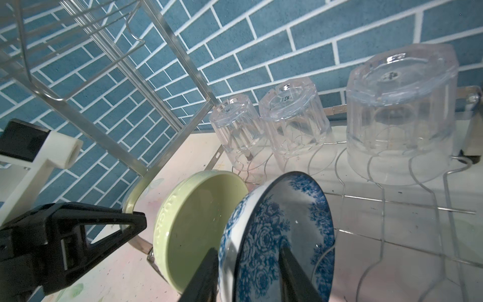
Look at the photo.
In order to align with the blue-white patterned bowl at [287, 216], should the arm translate left or right? Answer in a sentence.
To grasp the blue-white patterned bowl, the jaws have to slide right.

Ignoring left-right and up-down, how far ahead of the fingers along the gripper's axis is the blue-white patterned bowl? Answer in a sentence.
Along the gripper's pointing direction, the blue-white patterned bowl lies ahead of the fingertips by 6.3 centimeters.

